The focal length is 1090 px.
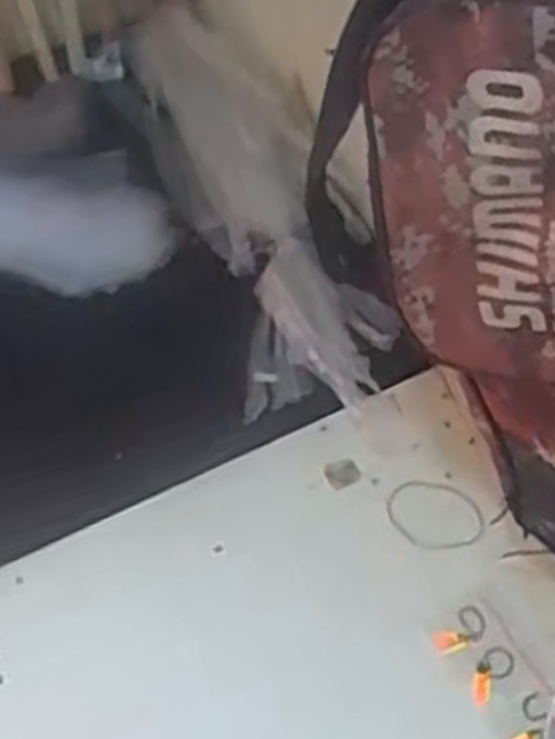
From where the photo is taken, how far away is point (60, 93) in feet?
3.76

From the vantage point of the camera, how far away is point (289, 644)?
0.79 m

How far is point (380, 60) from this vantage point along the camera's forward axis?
1.559 ft

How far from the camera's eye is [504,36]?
440mm

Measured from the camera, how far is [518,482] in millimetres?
672

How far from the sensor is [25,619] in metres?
0.81

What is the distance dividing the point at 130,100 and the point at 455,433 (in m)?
0.51

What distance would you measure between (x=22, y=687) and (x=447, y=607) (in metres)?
0.30

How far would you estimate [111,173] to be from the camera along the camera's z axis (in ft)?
3.52

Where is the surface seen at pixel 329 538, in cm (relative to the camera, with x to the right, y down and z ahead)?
(3.9, 12.3, 82.7)

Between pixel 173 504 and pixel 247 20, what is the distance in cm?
62.0

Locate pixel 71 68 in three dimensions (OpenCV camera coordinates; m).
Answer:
(-0.225, -0.329, 1.175)

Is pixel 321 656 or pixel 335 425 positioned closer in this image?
pixel 321 656

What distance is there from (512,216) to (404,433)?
0.39 m

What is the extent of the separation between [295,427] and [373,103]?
0.42 meters

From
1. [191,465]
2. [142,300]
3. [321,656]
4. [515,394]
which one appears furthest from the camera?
[142,300]

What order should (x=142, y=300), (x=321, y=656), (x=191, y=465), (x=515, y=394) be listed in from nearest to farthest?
1. (x=515, y=394)
2. (x=321, y=656)
3. (x=191, y=465)
4. (x=142, y=300)

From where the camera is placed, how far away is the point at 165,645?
2.623 feet

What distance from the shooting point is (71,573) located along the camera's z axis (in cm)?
82.5

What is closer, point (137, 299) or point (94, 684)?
point (94, 684)

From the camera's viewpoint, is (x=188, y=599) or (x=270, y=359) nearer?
(x=188, y=599)

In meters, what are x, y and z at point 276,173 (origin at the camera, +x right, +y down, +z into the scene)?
(-0.001, -0.175, 0.963)

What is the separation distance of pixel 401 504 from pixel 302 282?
0.21 metres
